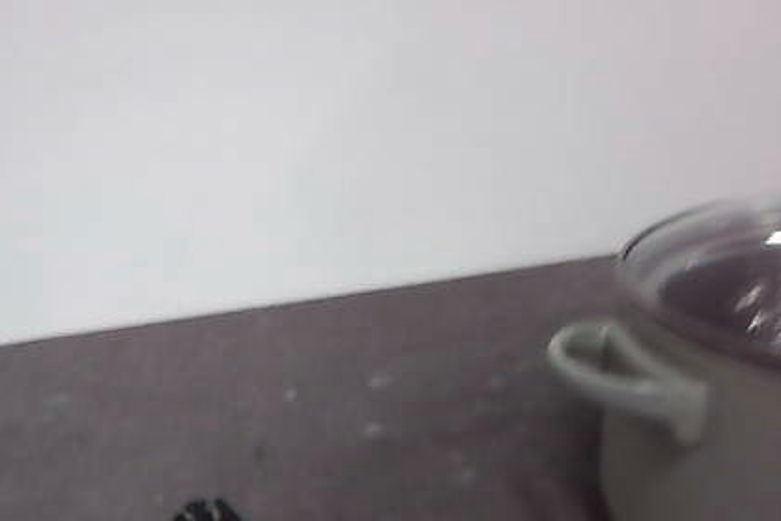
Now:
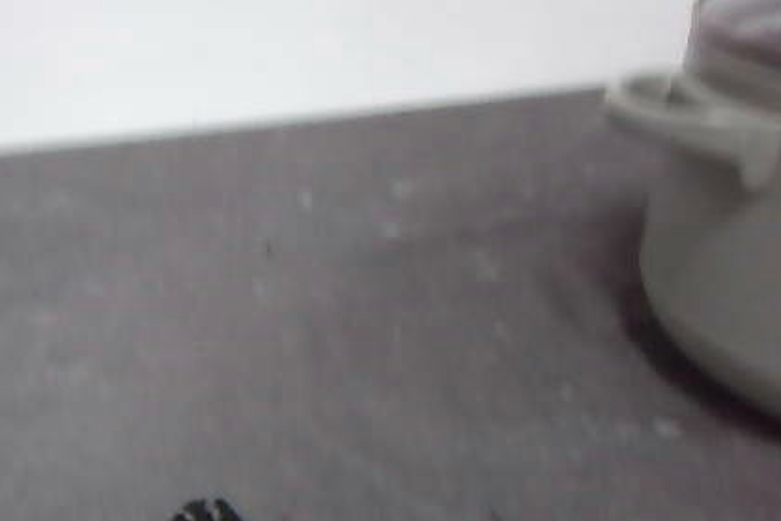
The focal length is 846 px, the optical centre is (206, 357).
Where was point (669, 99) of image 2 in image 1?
[604, 360]
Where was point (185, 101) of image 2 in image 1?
[172, 291]
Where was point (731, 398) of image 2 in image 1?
out of view
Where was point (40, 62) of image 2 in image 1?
[35, 266]
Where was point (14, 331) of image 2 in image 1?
out of view
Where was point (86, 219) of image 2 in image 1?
[85, 423]
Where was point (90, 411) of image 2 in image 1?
out of view
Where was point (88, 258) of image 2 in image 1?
[89, 469]
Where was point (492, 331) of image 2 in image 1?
out of view
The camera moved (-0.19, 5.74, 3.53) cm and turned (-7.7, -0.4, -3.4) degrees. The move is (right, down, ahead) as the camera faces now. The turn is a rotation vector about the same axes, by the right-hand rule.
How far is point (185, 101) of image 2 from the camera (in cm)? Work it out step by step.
In image 1: (172, 291)
Lens distortion: small
Without the rotation = (172, 291) rotated by (7.7, 0.4, 3.4) degrees = (185, 173)
Disparity in y = 173 - 101 = 72 px
Pixels from centre = 173 - 357 = -184 px
Depth = (focal length × move down - pixels from centre × move ahead) / disparity = (846 × 5.74 - (-184) × 3.53) / 72 = (4856.04 - (-649.52)) / 72 = 5505.56 / 72 = 76.5 cm
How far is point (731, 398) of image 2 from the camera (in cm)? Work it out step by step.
In image 1: out of view, so can't triangulate
Depth by eye ≈ 34.3 cm
